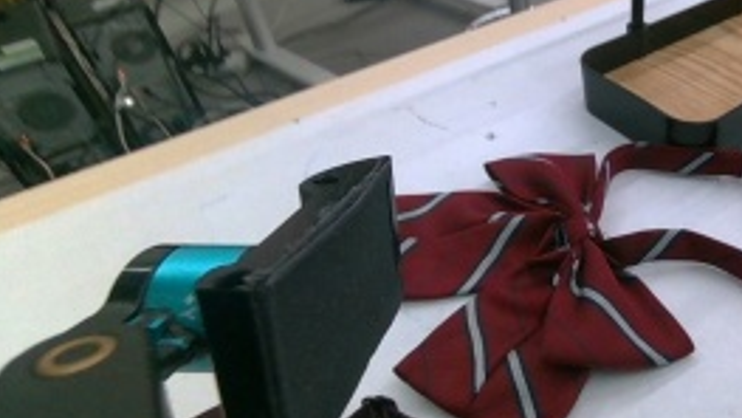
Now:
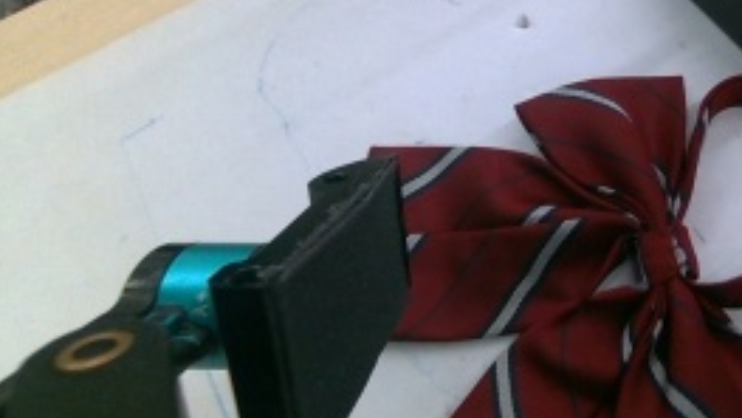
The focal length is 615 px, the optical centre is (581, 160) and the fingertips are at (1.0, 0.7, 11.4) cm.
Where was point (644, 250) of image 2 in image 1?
[567, 228]
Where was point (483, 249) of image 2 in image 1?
[459, 241]
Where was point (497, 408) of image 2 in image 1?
[467, 328]
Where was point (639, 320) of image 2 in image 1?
[563, 264]
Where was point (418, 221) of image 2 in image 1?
[412, 233]
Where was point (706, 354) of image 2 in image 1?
[609, 277]
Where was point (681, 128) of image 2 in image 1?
[592, 171]
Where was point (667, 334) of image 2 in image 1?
[582, 266]
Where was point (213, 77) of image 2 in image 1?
[274, 171]
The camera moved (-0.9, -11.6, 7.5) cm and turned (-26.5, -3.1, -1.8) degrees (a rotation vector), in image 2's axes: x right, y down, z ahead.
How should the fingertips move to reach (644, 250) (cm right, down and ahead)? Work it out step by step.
Same point in image 1: (567, 228)
Lens distortion: small
With the camera's turn undone = (567, 228) rotated by (26.5, 3.1, 1.8) degrees = (604, -66)
Shift in y = -66 - 250 = -316 px
Pixels from centre = -66 - 160 = -226 px
Depth = (focal length × move down - pixels from centre × move ahead) / shift = (615 × (-11.6) - (-226) × 7.5) / (-316) = (-7134 - (-1695)) / (-316) = -5439 / (-316) = 17.2 cm
Right of the camera = (x - centre x) × depth / focal length = (644 - 581) × 17.2 / 615 = 1.8 cm
Down from the camera = (y - centre y) × depth / focal length = (250 - 160) × 17.2 / 615 = 2.5 cm
Offset = (right, down, depth) - fingertips = (1.8, 2.5, 17.2) - (1.0, 0.7, 11.4) = (0.8, 1.8, 5.8) cm
Between the fingers? no
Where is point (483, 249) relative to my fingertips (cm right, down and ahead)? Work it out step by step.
Same point in image 1: (459, 241)
Lens distortion: small
With the camera's turn undone = (459, 241) rotated by (26.5, 3.1, 1.8) degrees = (491, -55)
Shift in y = -55 - 249 = -304 px
Pixels from centre = -55 - 160 = -215 px
Depth = (focal length × move down - pixels from centre × move ahead) / shift = (615 × (-11.6) - (-215) × 7.5) / (-304) = (-7134 - (-1612.5)) / (-304) = -5521.5 / (-304) = 18.2 cm
Right of the camera = (x - centre x) × depth / focal length = (483 - 581) × 18.2 / 615 = -2.9 cm
Down from the camera = (y - centre y) × depth / focal length = (249 - 160) × 18.2 / 615 = 2.6 cm
Offset = (right, down, depth) - fingertips = (-2.9, 2.6, 18.2) - (1.0, 0.7, 11.4) = (-3.9, 1.9, 6.8) cm
Between the fingers? no
